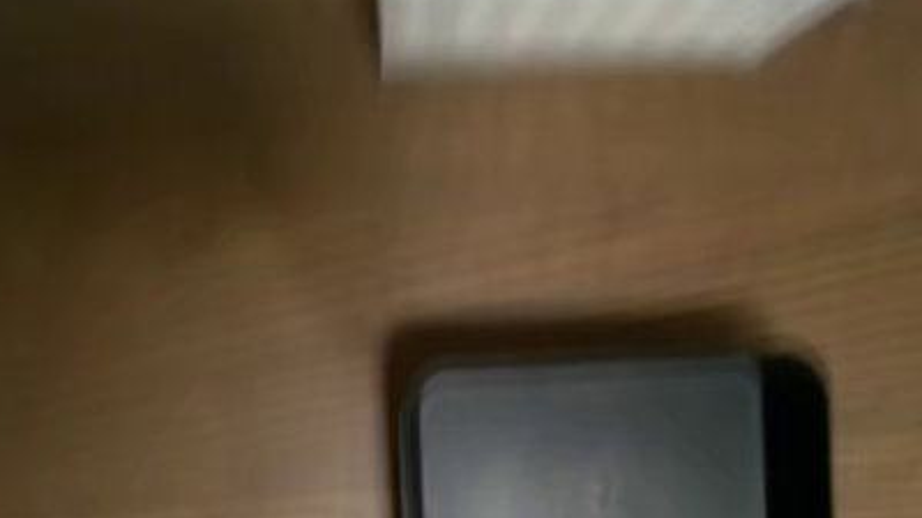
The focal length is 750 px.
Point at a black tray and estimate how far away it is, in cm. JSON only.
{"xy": [646, 456], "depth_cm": 34.8}
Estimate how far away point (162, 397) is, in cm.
31.5
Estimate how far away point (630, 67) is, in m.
0.352
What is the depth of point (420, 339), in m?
0.332
